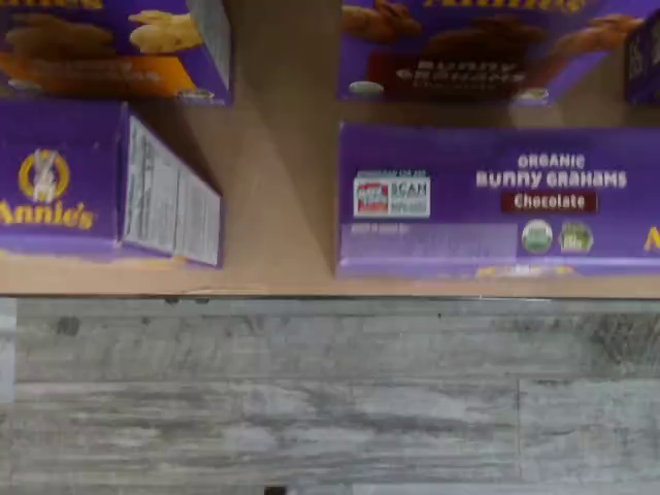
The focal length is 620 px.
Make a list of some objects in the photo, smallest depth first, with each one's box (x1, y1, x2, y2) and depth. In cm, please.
purple cracker box: [0, 99, 222, 267]; 19.8 cm
purple cracker box: [337, 124, 660, 278]; 19.9 cm
purple cracker box: [0, 0, 232, 105]; 30.9 cm
purple cracker box: [339, 0, 658, 104]; 31.3 cm

